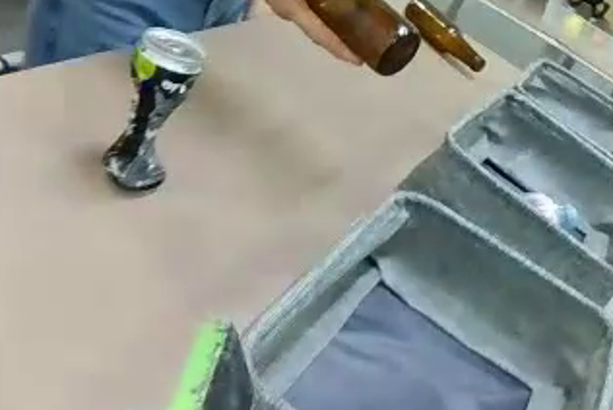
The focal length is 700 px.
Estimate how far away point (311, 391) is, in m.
0.461
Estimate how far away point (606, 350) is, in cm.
52.2
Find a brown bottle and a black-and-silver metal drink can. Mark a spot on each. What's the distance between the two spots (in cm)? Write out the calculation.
Brown bottle: at (460, 51), depth ≈ 113.3 cm
Black-and-silver metal drink can: at (167, 61), depth ≈ 51.2 cm
Gap across the image ≈ 35.8 cm
Depth gap = 113.3 - 51.2 = 62.1 cm
Distance = √(gap across the image² + depth gap²) = √(35.8² + 62.1²) = 71.7 cm
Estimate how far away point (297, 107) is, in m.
0.811
